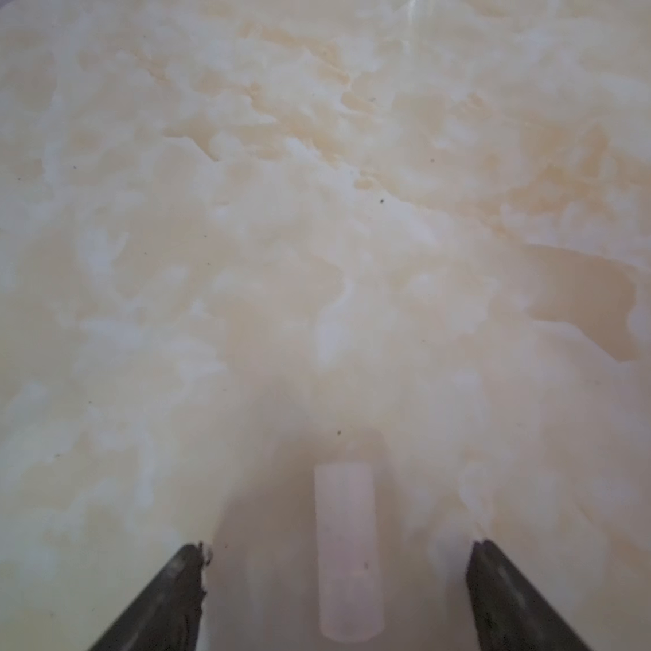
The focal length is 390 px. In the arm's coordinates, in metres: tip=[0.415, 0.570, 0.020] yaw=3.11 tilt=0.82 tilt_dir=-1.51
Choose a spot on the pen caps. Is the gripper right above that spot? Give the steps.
Pen caps: pixel (346, 512)
Spot straight below the gripper: (330, 562)
Error right in the image: about 0.004 m
Error up in the image: about 0.011 m
Image right, in the arm's axes = (cos(yaw), sin(yaw)) = (cos(3.11), sin(3.11)) = (-1.000, 0.032)
Image up, in the arm's axes = (-sin(yaw), cos(yaw)) = (-0.032, -1.000)
Move = error right * image right + error up * image up = 0.004 * (-1.000, 0.032) + 0.011 * (-0.032, -1.000) = (-0.004, -0.011) m
Target = tip + move = (0.415, 0.570) + (-0.004, -0.011) = (0.411, 0.559) m
Distance to move = sqrt((-0.004)^2 + (-0.011)^2) = 0.012 m
Lined up (within 0.02 m)? 0.012 < 0.02, so yes
